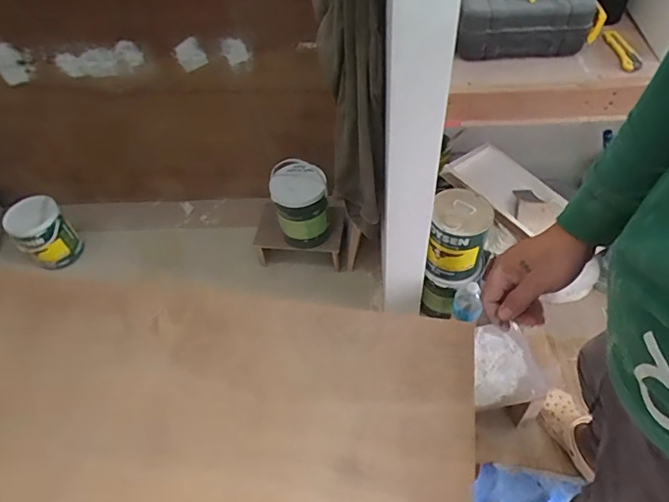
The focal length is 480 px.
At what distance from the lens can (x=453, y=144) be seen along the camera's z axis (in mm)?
1453

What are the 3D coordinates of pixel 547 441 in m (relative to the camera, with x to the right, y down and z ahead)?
(0.562, 0.503, 1.263)

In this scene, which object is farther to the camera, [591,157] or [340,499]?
[591,157]

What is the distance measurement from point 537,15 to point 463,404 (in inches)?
29.81

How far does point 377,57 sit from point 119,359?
2.330ft

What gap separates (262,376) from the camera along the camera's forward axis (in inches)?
26.69

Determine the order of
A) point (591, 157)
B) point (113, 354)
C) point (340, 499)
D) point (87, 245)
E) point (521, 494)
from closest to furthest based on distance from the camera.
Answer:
point (340, 499), point (113, 354), point (521, 494), point (591, 157), point (87, 245)

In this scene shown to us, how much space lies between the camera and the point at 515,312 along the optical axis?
0.553 m

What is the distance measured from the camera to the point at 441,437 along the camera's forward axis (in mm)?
617

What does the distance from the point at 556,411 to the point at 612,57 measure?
89.0 cm

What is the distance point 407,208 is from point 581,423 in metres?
0.715

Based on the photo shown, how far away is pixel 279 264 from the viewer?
1691 millimetres

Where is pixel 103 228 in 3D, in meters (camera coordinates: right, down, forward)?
(-0.903, -0.087, 1.867)

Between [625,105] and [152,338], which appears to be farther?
[625,105]

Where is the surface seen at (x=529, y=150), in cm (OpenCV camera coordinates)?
(63.5, -32.5, 155.6)

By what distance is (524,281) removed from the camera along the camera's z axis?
0.518 m

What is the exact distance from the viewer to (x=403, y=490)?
0.582 meters

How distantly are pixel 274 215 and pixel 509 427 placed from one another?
960mm

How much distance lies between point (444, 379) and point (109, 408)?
1.511 ft

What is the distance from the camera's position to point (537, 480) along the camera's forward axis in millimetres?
1222

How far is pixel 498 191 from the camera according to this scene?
1.531 metres

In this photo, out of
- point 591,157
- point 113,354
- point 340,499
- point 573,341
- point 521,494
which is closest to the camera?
point 340,499

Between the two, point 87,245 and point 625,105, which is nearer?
point 625,105
